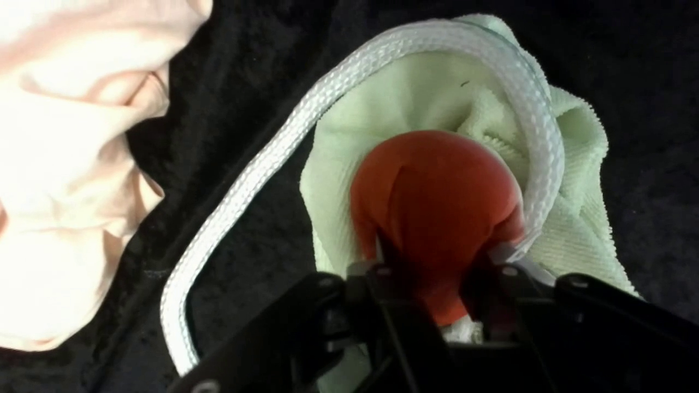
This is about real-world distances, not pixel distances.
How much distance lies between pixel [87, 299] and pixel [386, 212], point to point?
19.5 centimeters.
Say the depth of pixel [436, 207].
13.5 centimeters.
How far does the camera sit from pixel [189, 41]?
21.1 centimeters.
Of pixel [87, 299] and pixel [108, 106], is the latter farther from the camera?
No.
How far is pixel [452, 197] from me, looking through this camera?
13.4 centimeters.
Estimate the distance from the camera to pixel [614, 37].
20.5 centimeters.
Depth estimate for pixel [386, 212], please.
14.0 centimeters.
